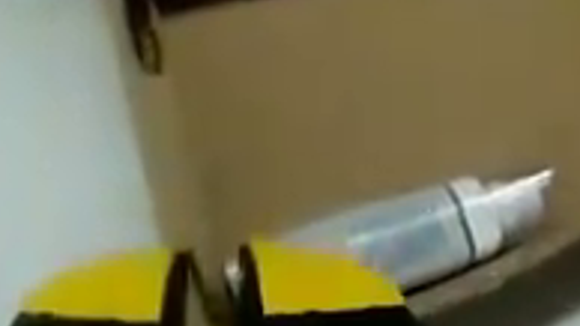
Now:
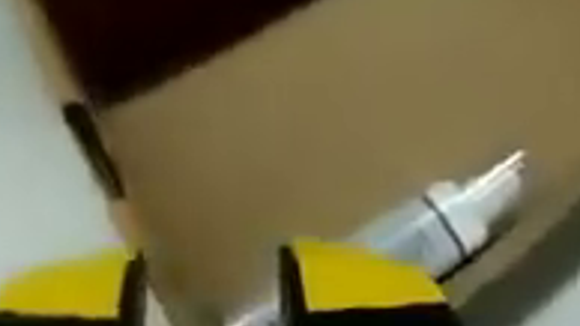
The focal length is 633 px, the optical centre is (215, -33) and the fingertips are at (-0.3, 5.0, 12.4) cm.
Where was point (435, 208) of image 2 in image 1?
[457, 203]
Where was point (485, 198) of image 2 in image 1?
[506, 207]
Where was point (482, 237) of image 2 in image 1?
[495, 245]
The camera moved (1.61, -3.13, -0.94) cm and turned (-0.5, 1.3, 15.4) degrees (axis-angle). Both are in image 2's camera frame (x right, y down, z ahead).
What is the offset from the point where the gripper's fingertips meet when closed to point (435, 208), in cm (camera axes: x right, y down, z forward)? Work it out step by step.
Same point in image 1: (457, 203)
Lens distortion: too large to triangulate
Depth ≈ 18.7 cm
Right of the camera ≈ 7.2 cm
Down from the camera ≈ 7.9 cm
Offset = (right, down, depth) - fingertips = (7.2, 7.9, 18.7) - (-0.3, 5.0, 12.4) = (7.5, 2.9, 6.3) cm
Between the fingers? no
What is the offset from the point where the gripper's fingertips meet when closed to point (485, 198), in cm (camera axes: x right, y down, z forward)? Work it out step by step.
Same point in image 1: (506, 207)
Lens distortion: too large to triangulate
Depth ≈ 18.9 cm
Right of the camera ≈ 9.1 cm
Down from the camera ≈ 7.8 cm
Offset = (right, down, depth) - fingertips = (9.1, 7.8, 18.9) - (-0.3, 5.0, 12.4) = (9.4, 2.8, 6.5) cm
Between the fingers? no
